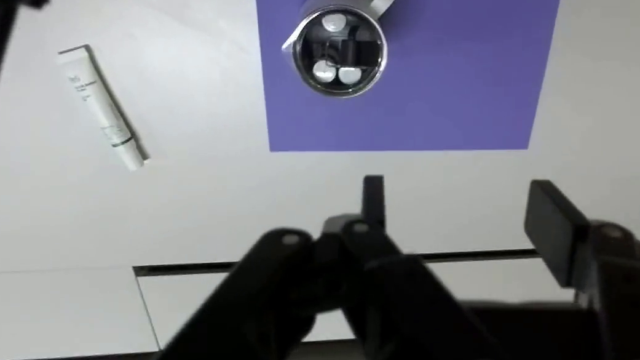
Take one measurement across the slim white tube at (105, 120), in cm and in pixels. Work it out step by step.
True span: about 14.2 cm
Edges: (69, 50), (131, 170)
Apparent span = sqrt((131 - 69)^2 + (170 - 50)^2) = 135 px
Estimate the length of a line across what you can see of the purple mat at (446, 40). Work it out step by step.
True span: about 32.6 cm
Edges: (260, 40), (551, 40)
Apparent span = 551 - 260 = 291 px
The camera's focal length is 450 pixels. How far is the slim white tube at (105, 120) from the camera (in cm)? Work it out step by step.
Distance from the camera = focal length * true span / apparent span = 450 * 14.2 / 135 = 47.3 cm
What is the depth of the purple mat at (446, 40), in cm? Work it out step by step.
Distance from the camera = focal length * true span / apparent span = 450 * 32.6 / 291 = 50.4 cm
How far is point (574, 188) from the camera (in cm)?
62.6
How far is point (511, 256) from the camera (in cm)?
68.2
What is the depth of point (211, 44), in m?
0.483
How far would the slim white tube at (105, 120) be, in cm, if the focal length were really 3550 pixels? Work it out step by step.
Distance from the camera = focal length * true span / apparent span = 3550 * 14.2 / 135 = 373.4 cm
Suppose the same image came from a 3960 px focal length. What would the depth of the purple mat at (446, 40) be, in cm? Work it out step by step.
Distance from the camera = focal length * true span / apparent span = 3960 * 32.6 / 291 = 443.6 cm
